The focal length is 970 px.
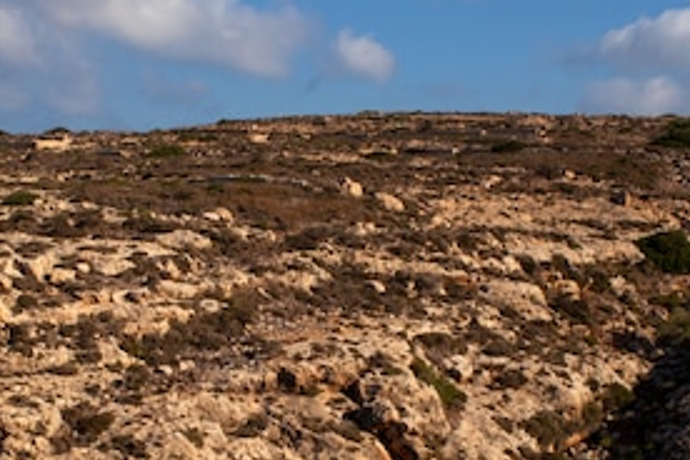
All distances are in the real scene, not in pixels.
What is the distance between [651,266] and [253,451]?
1892 cm

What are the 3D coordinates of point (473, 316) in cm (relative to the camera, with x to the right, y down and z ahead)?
(330, 227, 2554)

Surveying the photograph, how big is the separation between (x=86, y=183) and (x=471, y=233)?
14.5 meters

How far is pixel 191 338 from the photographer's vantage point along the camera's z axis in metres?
21.1

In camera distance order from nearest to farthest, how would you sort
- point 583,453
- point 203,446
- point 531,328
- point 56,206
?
1. point 203,446
2. point 583,453
3. point 531,328
4. point 56,206

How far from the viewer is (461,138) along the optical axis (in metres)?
56.4

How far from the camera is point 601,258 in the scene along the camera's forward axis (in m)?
31.9

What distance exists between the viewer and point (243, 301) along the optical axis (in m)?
23.6

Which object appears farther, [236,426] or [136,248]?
[136,248]

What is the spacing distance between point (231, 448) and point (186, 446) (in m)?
0.85

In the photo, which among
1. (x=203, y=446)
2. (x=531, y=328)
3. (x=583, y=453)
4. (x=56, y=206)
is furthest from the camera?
(x=56, y=206)

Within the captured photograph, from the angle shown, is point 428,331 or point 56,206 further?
point 56,206

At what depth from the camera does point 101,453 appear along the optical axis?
16.3 metres

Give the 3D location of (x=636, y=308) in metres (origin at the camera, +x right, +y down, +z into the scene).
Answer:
(8.35, 2.34, 29.00)

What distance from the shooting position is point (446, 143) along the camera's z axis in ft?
176

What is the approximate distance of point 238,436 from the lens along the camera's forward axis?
17713 mm

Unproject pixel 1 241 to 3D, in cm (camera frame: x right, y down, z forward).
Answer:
(-921, 28, 2537)

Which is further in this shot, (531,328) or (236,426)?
(531,328)

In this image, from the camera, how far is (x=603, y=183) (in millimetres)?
41101

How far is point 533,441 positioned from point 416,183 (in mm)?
20239

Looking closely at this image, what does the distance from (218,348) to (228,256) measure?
626cm

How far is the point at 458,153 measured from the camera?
48.7m

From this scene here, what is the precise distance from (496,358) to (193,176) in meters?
19.7
